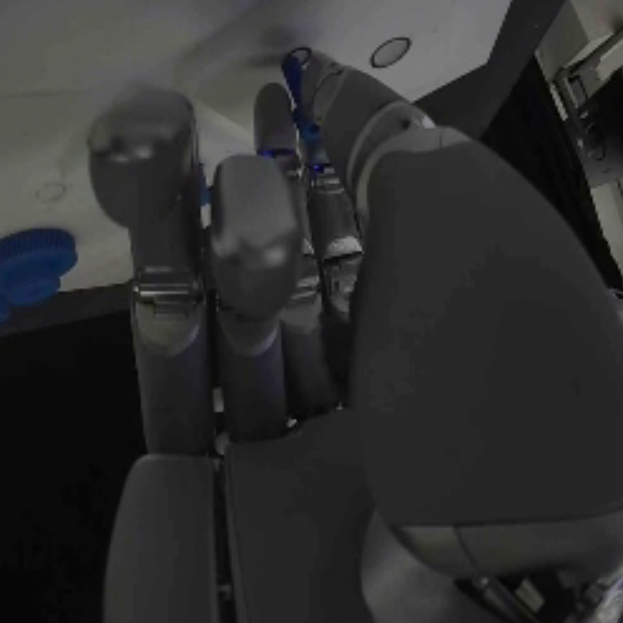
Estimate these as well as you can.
Question: Find the distance between pixel x=373, y=36 and pixel x=199, y=31. Use centimetres. Number only.
Answer: 7

Question: Say which is nearer to the lens: pixel x=199, y=31 or pixel x=373, y=36.
Answer: pixel x=199, y=31

Question: What's the depth of pixel x=167, y=64 in this frame, in centimetres? Number only.
Answer: 10

Question: Compare the depth of pixel x=342, y=51 and pixel x=611, y=212; which is closer to the camera?
Answer: pixel x=342, y=51

Question: What distance is pixel x=227, y=116 from the camera at, in centimetres? Number only.
Answer: 14

Question: Please tell me the depth of pixel x=516, y=157 as seen from the camera. Use centimetres. Number only.
Answer: 112

